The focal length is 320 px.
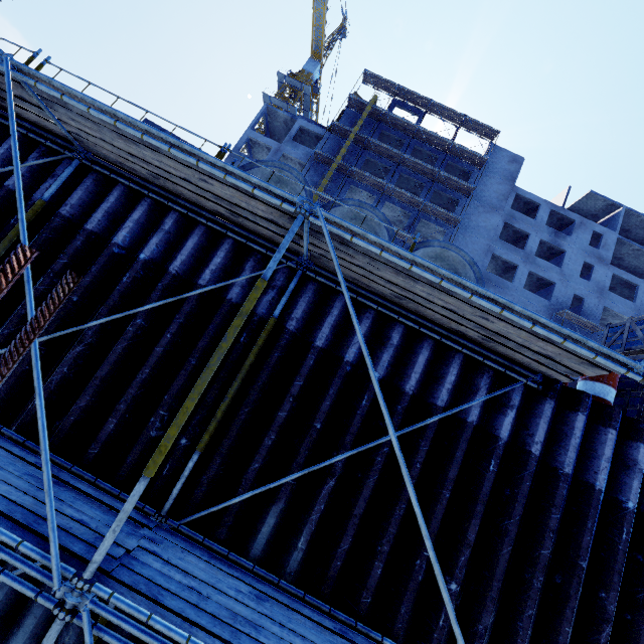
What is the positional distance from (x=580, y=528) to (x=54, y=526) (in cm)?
616

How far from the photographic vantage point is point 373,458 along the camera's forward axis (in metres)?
4.50

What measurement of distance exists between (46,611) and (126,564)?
1991 millimetres

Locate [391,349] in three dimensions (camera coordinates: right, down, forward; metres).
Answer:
(1.06, 0.42, 4.87)

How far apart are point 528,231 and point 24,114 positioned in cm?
3909

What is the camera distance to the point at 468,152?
3369 cm

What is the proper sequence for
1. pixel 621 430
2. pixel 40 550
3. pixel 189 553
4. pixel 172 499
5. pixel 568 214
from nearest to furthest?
pixel 40 550, pixel 189 553, pixel 172 499, pixel 621 430, pixel 568 214

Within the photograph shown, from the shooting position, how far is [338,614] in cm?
389

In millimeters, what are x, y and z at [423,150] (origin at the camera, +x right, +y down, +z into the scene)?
(11071, -18782, 35250)

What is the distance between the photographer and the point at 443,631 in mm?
4031

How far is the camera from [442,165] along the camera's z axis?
32.6 meters

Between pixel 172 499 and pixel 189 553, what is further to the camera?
pixel 172 499

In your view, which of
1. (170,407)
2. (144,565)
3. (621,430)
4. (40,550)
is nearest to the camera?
(40,550)

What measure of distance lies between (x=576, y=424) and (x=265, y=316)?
4.91 meters

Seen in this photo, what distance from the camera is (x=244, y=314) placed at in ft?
10.4

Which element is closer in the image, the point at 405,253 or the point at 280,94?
the point at 405,253

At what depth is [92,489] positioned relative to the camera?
3895 millimetres

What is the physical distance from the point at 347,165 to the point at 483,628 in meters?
33.8

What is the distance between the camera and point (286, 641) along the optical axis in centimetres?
310

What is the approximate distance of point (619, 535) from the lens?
176 inches

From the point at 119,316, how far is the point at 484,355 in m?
5.49

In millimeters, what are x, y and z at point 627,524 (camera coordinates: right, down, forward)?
(4261, 2829, 4492)
